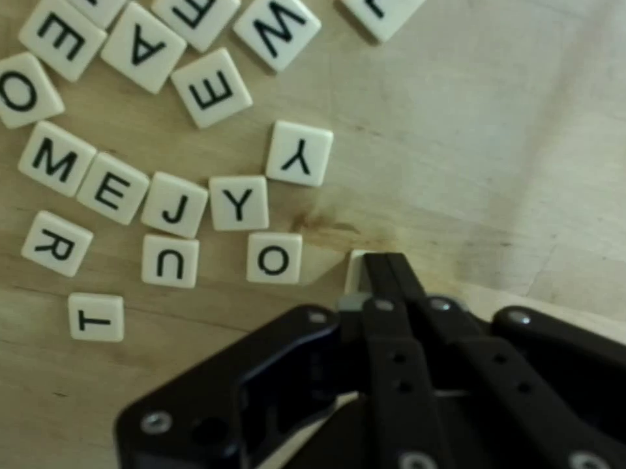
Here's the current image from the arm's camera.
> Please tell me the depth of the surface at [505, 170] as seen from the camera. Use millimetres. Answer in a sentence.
From the viewpoint of this photo, the surface at [505, 170] is 164 millimetres away.
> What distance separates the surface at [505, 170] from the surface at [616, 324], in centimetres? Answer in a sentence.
The vector from the surface at [505, 170] to the surface at [616, 324] has a length of 8.5 centimetres.
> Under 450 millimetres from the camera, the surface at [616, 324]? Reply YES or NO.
YES.
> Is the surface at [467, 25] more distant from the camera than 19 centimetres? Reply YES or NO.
NO.
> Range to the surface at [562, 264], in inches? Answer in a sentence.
Seen from the camera, the surface at [562, 264] lies at a depth of 7.1 inches.
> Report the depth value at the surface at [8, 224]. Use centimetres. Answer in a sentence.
From the lens, the surface at [8, 224] is about 15.9 centimetres away.
